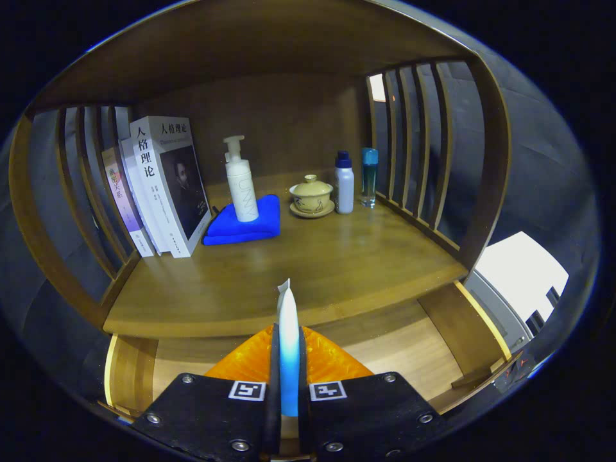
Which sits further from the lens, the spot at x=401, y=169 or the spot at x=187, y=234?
The spot at x=401, y=169
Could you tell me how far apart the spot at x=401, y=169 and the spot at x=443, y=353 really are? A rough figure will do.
About 40cm
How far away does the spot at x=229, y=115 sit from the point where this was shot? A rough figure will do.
About 35cm
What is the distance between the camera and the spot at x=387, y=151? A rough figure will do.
About 41cm
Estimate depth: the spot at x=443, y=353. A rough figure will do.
About 22cm
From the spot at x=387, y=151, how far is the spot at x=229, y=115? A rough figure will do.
About 35cm
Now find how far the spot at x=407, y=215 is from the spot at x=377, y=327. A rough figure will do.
About 24cm
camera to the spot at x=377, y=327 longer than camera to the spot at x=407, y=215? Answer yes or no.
No
